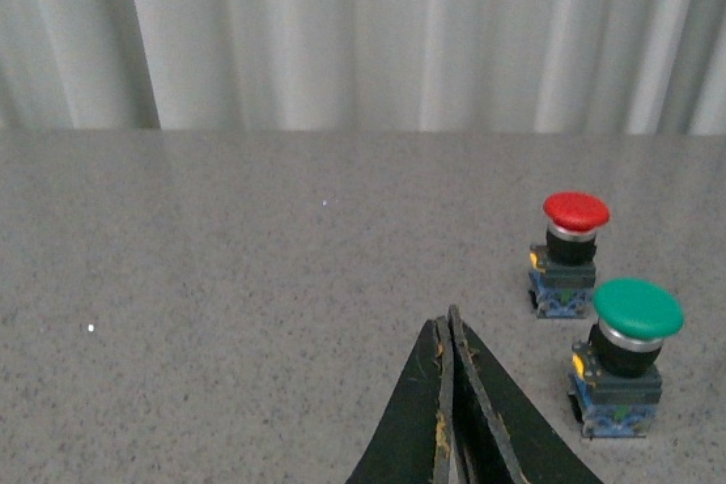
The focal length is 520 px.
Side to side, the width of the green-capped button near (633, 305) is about 3.6 cm.
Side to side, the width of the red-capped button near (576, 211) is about 3.7 cm.
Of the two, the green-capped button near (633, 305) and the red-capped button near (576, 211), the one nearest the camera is the green-capped button.
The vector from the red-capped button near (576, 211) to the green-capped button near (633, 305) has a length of 8.7 cm.
